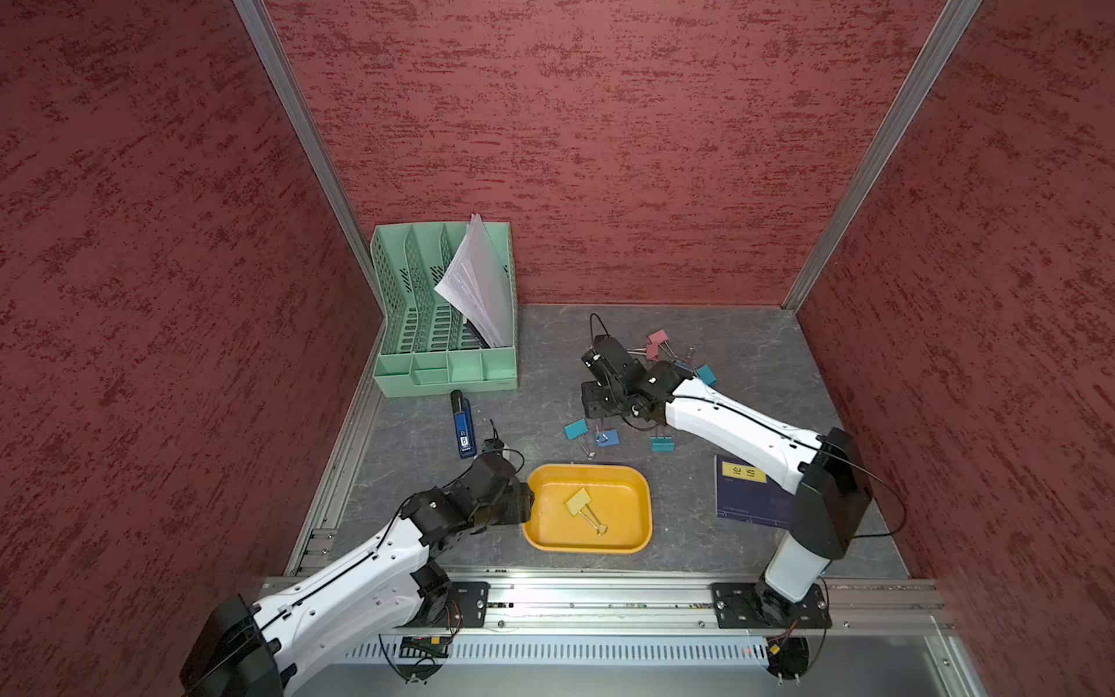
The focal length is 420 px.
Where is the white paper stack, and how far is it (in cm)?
(475, 286), 95.1 cm
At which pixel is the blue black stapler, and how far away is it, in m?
(463, 415), 0.950 m
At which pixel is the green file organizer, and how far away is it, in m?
(426, 347), 1.120 m
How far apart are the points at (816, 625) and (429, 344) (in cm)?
102.4
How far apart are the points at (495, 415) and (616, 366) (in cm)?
47.0
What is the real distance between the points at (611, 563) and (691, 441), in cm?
32.4
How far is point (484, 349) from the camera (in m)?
1.017
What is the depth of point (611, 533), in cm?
84.0
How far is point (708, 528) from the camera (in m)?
0.848
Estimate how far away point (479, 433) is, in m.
0.979
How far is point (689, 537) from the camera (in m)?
0.833
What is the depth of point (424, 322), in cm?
112.1
